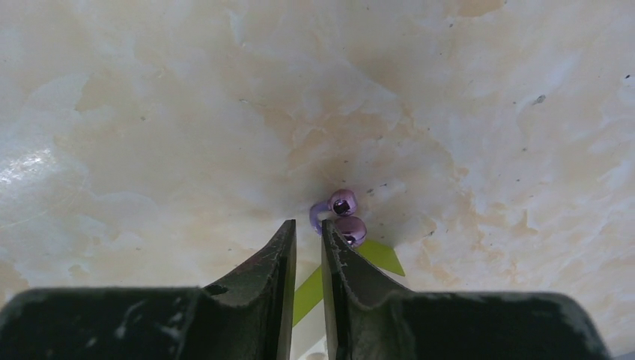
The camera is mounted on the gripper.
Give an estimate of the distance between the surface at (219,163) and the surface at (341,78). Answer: 2.4 in
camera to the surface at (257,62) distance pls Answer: 4.4 in
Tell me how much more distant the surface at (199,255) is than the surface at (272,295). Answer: 3.6 in
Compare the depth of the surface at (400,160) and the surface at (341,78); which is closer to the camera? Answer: the surface at (341,78)
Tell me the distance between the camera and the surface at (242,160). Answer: 5.3 in
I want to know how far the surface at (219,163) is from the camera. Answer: 5.3 in
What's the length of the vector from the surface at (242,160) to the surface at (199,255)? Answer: 2.4 in
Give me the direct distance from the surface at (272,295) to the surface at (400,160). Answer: 3.8 in
